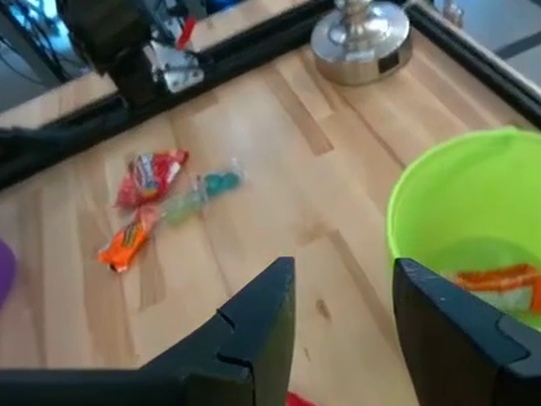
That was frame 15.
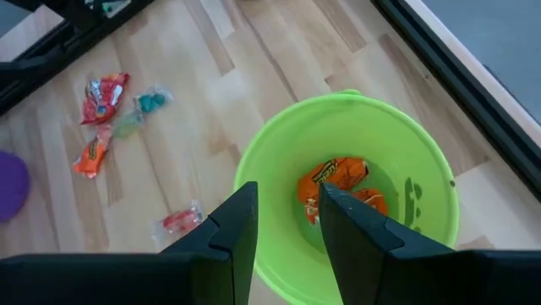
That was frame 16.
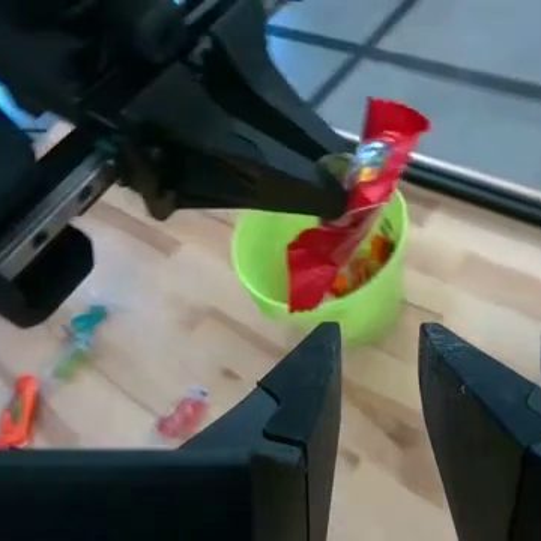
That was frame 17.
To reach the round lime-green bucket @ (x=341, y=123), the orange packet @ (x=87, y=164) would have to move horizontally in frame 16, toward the right.
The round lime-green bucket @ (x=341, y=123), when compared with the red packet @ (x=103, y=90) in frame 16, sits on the right.
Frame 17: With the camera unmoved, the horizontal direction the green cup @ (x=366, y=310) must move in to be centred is left.
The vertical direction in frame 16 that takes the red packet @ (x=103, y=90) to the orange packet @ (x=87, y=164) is down.
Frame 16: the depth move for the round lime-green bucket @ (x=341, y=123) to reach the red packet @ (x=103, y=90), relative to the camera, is farther
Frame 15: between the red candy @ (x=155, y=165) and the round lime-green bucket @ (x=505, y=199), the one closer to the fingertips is the round lime-green bucket.
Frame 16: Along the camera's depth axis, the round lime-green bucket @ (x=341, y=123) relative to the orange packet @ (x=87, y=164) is closer.
